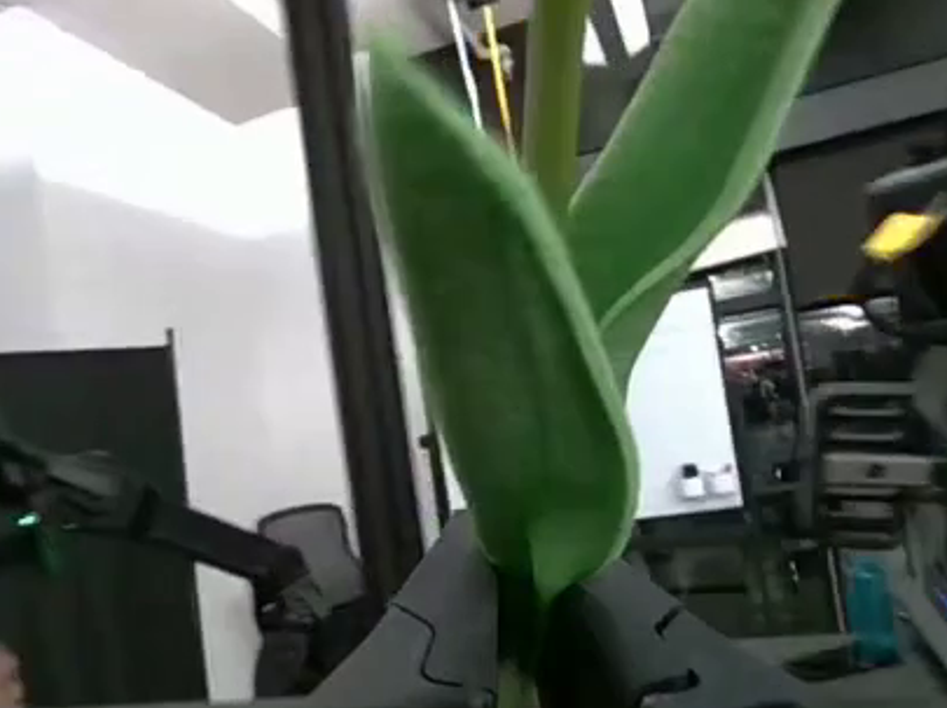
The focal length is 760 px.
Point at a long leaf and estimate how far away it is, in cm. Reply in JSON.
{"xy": [674, 174], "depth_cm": 8.3}
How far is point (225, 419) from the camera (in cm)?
329.8
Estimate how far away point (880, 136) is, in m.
3.147
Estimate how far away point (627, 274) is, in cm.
8.4
